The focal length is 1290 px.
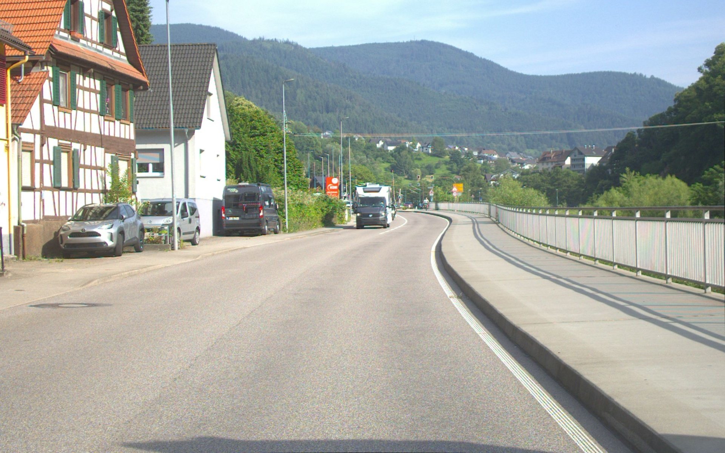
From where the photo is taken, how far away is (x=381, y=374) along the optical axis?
1197 centimetres

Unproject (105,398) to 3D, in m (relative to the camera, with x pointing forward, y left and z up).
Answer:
(10.41, 2.05, -1.41)

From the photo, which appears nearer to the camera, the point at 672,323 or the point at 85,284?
the point at 672,323

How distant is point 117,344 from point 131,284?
11.4m

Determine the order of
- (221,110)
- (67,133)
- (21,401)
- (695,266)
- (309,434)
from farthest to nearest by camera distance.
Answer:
(221,110) → (67,133) → (695,266) → (21,401) → (309,434)

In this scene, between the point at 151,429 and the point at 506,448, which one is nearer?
the point at 506,448

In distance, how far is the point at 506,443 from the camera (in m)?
8.49

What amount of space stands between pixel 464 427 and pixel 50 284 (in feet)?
55.1

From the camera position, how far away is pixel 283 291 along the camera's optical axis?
23411mm

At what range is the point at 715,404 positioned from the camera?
8.81 meters

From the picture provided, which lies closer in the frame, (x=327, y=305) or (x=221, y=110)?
(x=327, y=305)

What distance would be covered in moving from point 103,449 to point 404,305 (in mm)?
12114

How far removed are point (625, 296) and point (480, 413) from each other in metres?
9.14

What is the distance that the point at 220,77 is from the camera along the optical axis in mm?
60548

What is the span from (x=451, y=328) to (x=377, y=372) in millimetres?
4525

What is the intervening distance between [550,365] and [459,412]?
2.74 m

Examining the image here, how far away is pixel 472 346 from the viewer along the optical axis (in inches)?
562

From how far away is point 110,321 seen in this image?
17.2 metres

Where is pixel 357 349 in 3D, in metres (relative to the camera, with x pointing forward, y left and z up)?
(14.08, 0.03, -1.38)

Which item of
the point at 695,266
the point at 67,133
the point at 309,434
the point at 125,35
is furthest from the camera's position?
the point at 125,35

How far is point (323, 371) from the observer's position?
39.9ft

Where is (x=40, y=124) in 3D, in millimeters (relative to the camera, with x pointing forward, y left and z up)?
(37264, 9190, 2794)

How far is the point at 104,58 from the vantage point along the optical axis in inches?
1643
